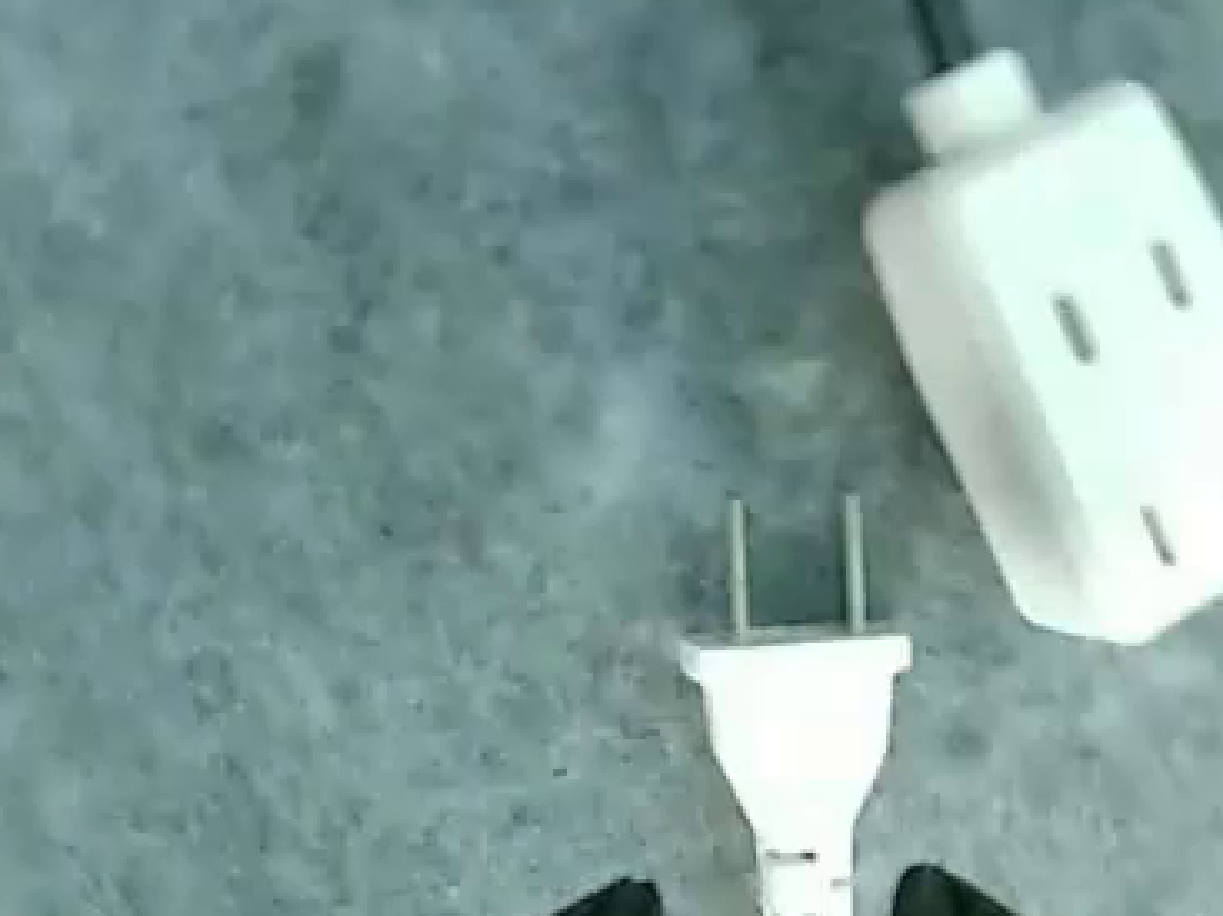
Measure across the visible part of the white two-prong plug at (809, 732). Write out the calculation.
Physical size ≈ 1.8 cm
Opposite edges: (717, 759), (890, 709)
Apparent size = sqrt((890 - 717)^2 + (759 - 709)^2) = 180 px
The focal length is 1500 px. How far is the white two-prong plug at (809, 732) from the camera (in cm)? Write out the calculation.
Distance = focal length * physical size / apparent size = 1500 * 1.8 / 180 = 15.0 cm
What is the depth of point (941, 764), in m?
0.169
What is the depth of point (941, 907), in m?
0.123
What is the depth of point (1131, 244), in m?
0.140
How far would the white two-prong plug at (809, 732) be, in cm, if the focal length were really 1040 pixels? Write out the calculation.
Distance = focal length * physical size / apparent size = 1040 * 1.8 / 180 = 10.4 cm
